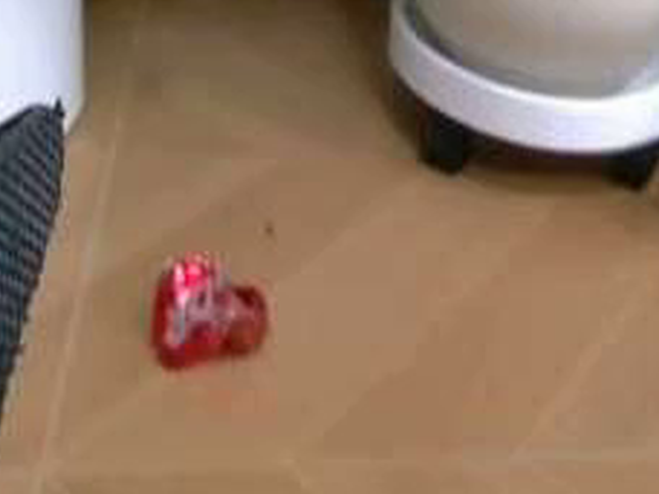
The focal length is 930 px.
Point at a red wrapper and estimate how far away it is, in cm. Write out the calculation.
Pixel: (209, 313)
Edge pixels: (151, 312), (267, 312)
Size in the image = 267 - 151 = 116 px
Real size ≈ 11.0 cm
Distance = focal length × real size / size in the image = 930 × 11.0 / 116 = 88.2 cm
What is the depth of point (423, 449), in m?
0.814
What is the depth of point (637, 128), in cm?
107.3
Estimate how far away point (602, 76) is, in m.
1.059
